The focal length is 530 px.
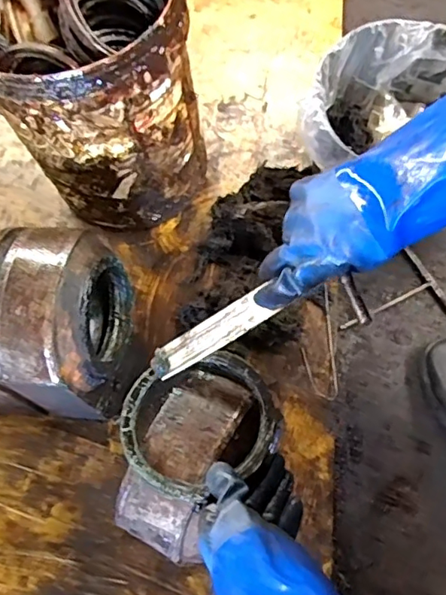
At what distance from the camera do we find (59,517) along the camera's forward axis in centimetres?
76.1

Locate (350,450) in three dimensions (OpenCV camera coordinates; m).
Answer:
(0.184, 0.220, 0.744)

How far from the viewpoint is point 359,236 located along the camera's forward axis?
43.3 centimetres

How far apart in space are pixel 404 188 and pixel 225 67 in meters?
0.826

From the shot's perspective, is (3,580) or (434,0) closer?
(3,580)

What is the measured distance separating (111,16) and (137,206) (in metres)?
0.276

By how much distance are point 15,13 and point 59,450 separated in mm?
661

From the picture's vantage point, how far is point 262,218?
34.04 inches

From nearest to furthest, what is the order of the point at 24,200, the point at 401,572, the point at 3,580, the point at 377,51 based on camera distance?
the point at 401,572 → the point at 3,580 → the point at 377,51 → the point at 24,200

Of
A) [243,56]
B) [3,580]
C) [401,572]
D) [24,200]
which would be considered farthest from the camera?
[243,56]

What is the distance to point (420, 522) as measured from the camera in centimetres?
69.4

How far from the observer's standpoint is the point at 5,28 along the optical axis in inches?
33.05

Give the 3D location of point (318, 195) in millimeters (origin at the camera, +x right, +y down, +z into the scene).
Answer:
(82, -87, 452)

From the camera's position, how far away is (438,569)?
66.4 cm

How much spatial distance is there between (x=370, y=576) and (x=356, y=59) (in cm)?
78.6

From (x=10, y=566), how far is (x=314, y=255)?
620 millimetres

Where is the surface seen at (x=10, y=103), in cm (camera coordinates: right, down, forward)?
(-26.2, -24.1, 69.0)

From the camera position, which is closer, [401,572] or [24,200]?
[401,572]

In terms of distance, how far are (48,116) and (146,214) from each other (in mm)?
253

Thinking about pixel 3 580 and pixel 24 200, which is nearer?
pixel 3 580

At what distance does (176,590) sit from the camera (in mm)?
701

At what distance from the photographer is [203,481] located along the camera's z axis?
0.524 meters

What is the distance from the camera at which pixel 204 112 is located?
1.073 metres
